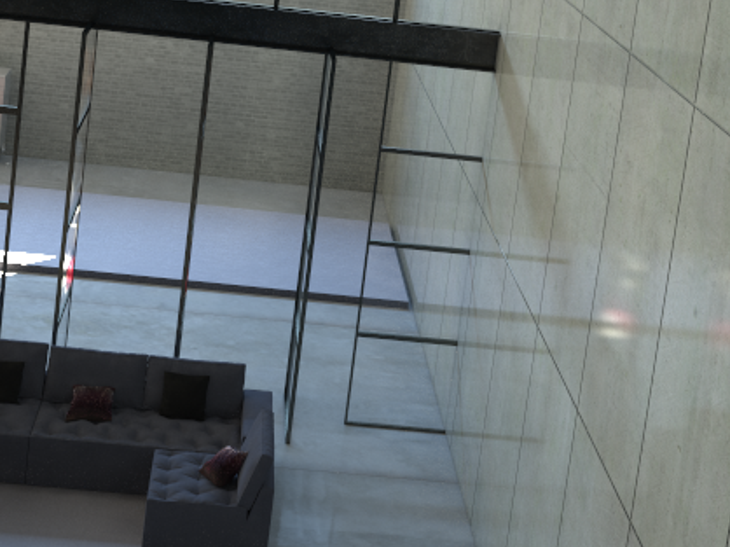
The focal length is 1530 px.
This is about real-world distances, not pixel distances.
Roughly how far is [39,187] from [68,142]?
1.43 metres

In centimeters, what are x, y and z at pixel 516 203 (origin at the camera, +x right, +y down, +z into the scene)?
(121, -56, 1237)

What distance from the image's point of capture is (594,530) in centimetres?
933

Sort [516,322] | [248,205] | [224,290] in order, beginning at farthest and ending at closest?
[248,205] > [224,290] > [516,322]

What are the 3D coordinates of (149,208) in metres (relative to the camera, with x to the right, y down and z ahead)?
(-2.79, -0.84, 20.04)

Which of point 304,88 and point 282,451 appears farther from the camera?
point 304,88

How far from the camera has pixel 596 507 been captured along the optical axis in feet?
30.6

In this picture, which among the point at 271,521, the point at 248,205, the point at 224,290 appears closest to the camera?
the point at 271,521

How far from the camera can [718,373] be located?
7.30m

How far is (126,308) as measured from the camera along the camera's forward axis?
55.5 feet

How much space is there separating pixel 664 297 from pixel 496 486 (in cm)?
438

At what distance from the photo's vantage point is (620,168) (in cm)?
924

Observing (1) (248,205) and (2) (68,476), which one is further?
(1) (248,205)

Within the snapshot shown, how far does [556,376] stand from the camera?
10.6m

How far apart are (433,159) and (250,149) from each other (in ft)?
27.3

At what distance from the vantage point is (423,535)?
1306cm

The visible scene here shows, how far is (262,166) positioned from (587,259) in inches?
499

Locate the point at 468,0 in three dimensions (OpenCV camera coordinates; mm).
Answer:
(940, -2427, 13629)

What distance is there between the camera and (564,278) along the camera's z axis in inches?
413

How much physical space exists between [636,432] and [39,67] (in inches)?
579

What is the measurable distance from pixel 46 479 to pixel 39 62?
985 centimetres

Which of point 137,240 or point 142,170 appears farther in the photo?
point 142,170

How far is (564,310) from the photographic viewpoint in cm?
1044
